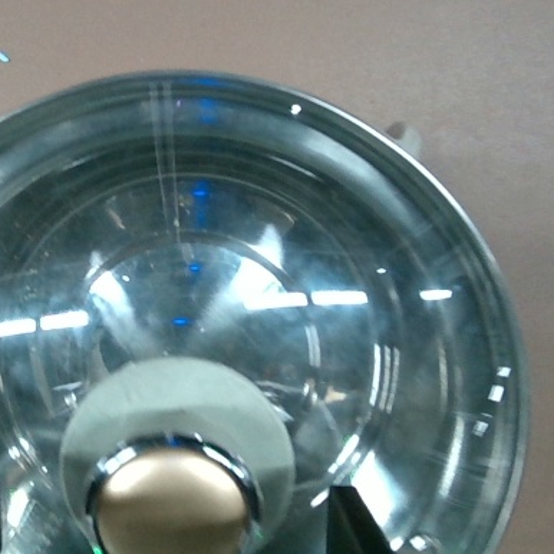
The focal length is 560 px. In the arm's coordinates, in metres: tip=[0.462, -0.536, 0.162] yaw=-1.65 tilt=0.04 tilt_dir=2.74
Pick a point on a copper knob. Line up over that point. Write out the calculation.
Copper knob: pixel (170, 508)
Going straight down, the gripper lands at: (164, 513)
Error right in the image ≈ 0.004 m
Error up in the image ≈ 0.015 m
Image right, in the arm's axes = (cos(yaw), sin(yaw)) = (cos(-1.65), sin(-1.65)) = (-0.079, -0.997)
Image up, in the arm's axes = (-sin(yaw), cos(yaw)) = (0.997, -0.079)
Move = error right × image right + error up × image up = 0.004 × (-0.079, -0.997) + 0.015 × (0.997, -0.079) = (0.015, -0.005) m
New position = tip + move = (0.462, -0.536) + (0.015, -0.005) = (0.477, -0.541) m
Length of the move = √(0.015² + (-0.005)²) = 0.016 m
Lined up before moving (within 0.02 m)? 0.016 < 0.02, so yes
